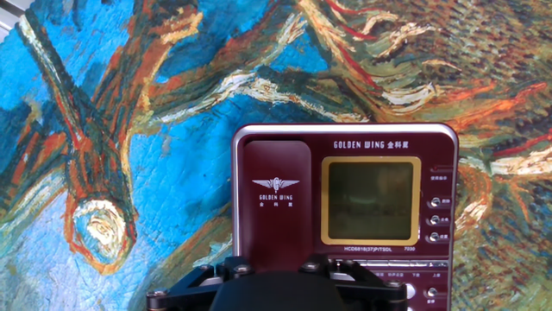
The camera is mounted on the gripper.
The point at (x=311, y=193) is 58 mm above the tabletop.
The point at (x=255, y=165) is 62 mm above the tabletop.
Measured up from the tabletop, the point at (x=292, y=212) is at 55 mm.
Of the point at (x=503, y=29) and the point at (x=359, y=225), the point at (x=359, y=225) is higher.
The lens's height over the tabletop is 350 mm.
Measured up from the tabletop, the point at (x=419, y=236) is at 51 mm.
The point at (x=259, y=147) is 65 mm above the tabletop.
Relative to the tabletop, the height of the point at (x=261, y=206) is 56 mm.
